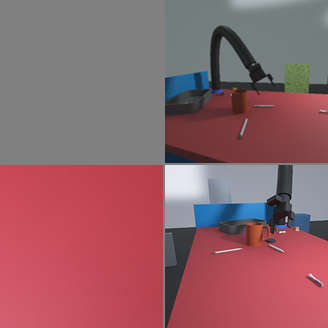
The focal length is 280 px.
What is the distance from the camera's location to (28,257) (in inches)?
11.24

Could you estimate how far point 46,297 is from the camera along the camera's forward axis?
0.827 feet

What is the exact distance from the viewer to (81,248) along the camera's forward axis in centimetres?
25.9

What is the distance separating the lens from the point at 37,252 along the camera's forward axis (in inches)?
11.12

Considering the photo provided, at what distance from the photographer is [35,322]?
0.804ft

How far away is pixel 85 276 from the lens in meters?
0.242
